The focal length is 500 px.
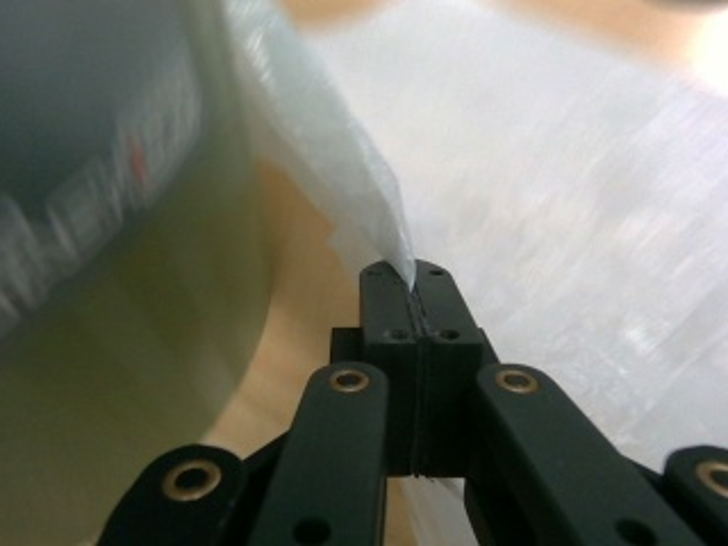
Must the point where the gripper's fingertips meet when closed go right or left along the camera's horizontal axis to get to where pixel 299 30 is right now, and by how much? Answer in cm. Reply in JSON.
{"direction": "left", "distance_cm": 3.9}

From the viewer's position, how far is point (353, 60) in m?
0.224

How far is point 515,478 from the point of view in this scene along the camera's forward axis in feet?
0.190

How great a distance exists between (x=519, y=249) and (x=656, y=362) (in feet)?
0.160

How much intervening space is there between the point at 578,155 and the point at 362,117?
0.083 m

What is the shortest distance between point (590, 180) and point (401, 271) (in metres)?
0.100

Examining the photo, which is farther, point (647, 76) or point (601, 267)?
point (647, 76)

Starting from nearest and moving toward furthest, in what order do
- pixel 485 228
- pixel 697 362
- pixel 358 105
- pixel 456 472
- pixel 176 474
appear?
pixel 176 474
pixel 456 472
pixel 697 362
pixel 485 228
pixel 358 105

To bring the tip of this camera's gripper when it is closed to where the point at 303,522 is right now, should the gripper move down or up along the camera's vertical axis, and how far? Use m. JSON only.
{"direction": "down", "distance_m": 0.017}

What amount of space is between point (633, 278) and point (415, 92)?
11.5 cm

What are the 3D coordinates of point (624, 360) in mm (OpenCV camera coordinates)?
(69, 23, 131)

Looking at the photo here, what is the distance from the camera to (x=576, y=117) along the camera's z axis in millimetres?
192

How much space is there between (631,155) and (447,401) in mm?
142

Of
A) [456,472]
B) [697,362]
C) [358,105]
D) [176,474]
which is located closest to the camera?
[176,474]

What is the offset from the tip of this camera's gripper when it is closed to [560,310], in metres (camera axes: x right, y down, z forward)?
(0.049, 0.004, 0.029)

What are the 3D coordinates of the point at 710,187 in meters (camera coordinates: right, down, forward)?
(0.116, -0.029, 0.166)

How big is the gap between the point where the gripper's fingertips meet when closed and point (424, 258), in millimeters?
47

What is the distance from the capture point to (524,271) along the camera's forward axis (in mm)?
150

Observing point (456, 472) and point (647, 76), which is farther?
point (647, 76)

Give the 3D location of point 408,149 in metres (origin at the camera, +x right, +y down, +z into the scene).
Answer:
(0.017, -0.047, 0.186)

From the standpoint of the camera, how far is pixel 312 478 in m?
0.052

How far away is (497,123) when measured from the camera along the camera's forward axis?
192mm

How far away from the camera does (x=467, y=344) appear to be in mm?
78

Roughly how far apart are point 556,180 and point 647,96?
2.57 inches

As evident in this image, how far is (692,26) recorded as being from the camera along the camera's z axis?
226mm

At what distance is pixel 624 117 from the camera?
0.625ft

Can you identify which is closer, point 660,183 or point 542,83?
point 660,183
